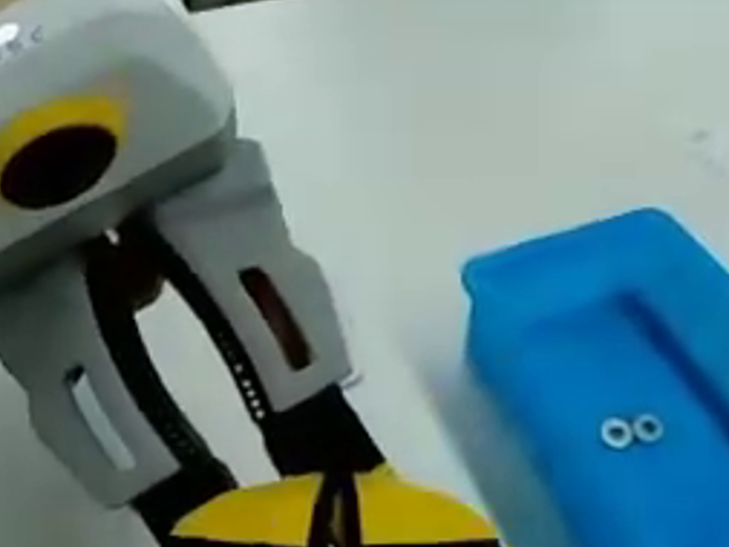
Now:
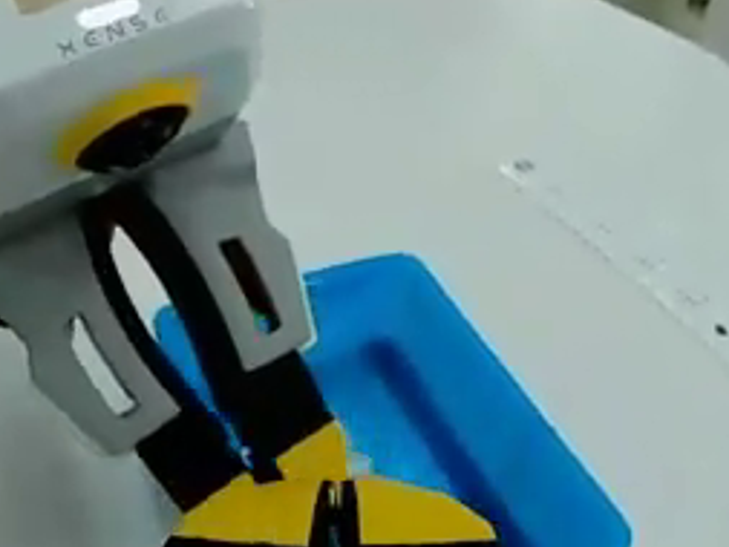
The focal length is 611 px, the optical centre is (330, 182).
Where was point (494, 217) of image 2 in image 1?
[686, 182]
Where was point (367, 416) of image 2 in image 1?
[626, 357]
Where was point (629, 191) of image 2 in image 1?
out of view
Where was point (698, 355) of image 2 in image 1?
out of view
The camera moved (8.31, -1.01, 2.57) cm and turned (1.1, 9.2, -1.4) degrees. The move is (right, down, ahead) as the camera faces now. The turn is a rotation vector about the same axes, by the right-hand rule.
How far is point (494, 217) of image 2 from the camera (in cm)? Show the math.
Same point in image 1: (686, 182)
Lens distortion: too large to triangulate
Depth ≈ 40.3 cm
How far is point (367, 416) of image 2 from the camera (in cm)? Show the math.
Same point in image 1: (626, 357)
Lens distortion: too large to triangulate
Depth ≈ 26.0 cm
